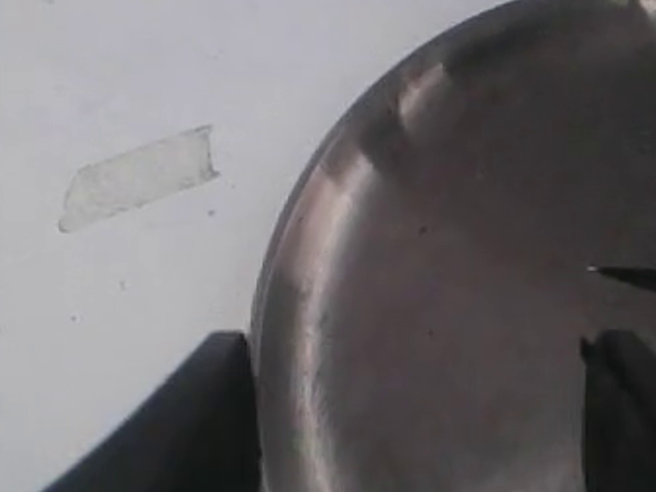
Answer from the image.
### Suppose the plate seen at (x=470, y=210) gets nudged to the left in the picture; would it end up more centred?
Yes

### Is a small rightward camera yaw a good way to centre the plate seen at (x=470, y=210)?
Yes

